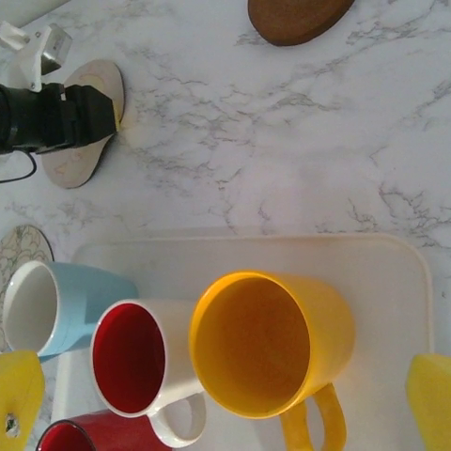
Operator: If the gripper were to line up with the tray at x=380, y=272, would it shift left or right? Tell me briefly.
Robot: Right, judging by the image.
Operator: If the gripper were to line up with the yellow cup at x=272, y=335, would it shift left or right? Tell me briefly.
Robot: Right, judging by the image.
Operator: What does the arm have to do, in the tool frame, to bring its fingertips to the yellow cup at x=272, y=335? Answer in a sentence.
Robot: Move the gripper 0.037 m right, 0.129 m down and 0.163 m forward.
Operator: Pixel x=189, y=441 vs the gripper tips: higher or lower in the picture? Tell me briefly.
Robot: Pixel x=189, y=441 is lower in the picture.
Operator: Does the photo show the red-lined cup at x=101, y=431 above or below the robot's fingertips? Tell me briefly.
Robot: In the photo, the red-lined cup at x=101, y=431 is below the robot's fingertips.
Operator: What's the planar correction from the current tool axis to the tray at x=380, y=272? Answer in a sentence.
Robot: It's 0.111 m right and 0.068 m down in the gripper's frame.
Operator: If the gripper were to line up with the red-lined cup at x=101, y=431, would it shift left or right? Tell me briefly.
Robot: Left, judging by the image.
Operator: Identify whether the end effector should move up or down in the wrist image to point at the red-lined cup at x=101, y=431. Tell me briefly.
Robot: Move the hand down.
